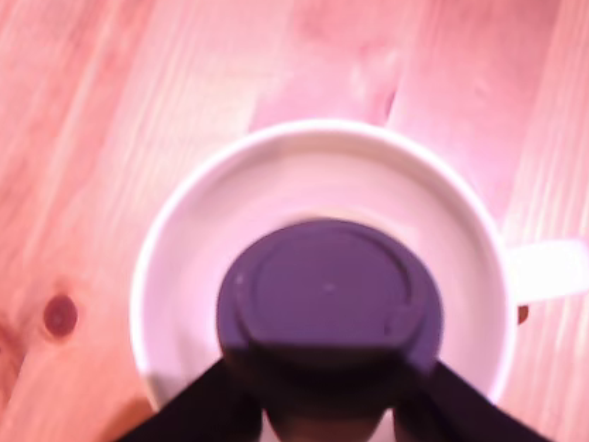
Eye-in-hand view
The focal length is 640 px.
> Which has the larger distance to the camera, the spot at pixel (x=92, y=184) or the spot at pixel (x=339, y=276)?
the spot at pixel (x=92, y=184)
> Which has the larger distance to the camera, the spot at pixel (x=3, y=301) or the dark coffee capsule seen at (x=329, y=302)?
the spot at pixel (x=3, y=301)
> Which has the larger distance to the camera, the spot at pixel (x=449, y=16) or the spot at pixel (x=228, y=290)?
the spot at pixel (x=449, y=16)
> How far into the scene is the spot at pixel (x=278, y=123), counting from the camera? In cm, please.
22.5 cm
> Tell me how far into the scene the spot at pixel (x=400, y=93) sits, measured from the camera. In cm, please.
22.6 cm
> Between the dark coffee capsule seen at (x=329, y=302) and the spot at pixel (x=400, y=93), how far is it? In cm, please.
15.1 cm
